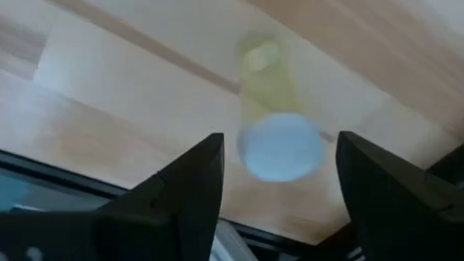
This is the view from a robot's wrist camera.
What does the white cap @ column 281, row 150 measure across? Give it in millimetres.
Something like 25 mm.
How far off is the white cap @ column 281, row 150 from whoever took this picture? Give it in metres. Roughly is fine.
It's 0.10 m away.
